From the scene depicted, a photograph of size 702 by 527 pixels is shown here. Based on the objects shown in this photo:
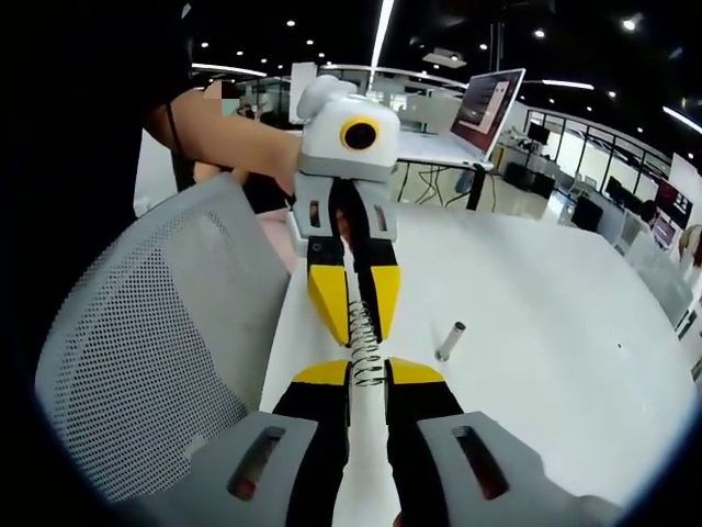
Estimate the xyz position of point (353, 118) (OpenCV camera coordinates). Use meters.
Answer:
(-0.005, -0.097, 0.138)

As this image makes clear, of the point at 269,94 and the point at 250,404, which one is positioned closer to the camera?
the point at 250,404

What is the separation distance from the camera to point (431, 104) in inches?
167.76

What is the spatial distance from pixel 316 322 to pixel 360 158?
0.190m

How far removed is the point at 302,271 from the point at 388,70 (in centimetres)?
571.4

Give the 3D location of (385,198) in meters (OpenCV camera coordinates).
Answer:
(0.020, -0.050, 0.187)

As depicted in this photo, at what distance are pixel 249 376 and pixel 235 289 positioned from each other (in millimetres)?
97

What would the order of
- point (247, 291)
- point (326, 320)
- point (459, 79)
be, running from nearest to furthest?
point (326, 320), point (247, 291), point (459, 79)

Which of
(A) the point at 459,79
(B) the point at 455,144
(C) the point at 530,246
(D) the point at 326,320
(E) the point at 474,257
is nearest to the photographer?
(D) the point at 326,320

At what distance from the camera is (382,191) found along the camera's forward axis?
0.619ft

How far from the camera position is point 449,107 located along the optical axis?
13.781 feet

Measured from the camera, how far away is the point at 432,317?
283 mm

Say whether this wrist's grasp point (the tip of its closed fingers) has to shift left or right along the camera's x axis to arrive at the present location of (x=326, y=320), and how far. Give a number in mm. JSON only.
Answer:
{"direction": "left", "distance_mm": 25}

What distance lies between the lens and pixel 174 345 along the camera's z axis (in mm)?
139

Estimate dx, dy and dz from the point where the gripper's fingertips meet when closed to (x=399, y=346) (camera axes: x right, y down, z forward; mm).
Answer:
(39, 37, 122)

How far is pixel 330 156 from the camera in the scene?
0.527 ft

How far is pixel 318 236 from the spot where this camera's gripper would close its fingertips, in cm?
8.9

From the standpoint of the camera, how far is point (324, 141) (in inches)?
5.93

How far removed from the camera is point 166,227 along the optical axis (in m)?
0.156

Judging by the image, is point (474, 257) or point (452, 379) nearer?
point (452, 379)

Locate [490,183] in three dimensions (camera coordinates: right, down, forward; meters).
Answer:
(2.353, -1.369, 3.598)

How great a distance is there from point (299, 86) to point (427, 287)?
5.467 metres

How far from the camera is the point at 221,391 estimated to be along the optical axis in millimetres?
165

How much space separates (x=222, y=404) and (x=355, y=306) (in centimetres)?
16.8

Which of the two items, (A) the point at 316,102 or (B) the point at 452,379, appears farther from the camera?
(B) the point at 452,379

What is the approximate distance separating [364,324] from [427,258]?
28.1cm

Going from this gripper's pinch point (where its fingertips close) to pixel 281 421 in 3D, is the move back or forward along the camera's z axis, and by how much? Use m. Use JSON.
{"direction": "back", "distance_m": 0.071}
